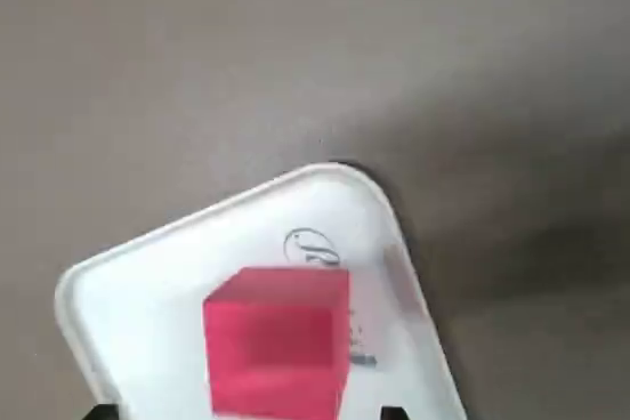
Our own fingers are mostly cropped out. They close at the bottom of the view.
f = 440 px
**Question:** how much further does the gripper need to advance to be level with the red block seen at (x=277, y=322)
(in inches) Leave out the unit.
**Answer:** 1.8

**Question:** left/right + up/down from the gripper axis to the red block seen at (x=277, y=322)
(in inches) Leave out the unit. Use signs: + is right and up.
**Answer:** [0.3, 0.8]

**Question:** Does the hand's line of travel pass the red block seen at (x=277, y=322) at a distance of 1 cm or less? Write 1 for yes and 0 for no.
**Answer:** 0

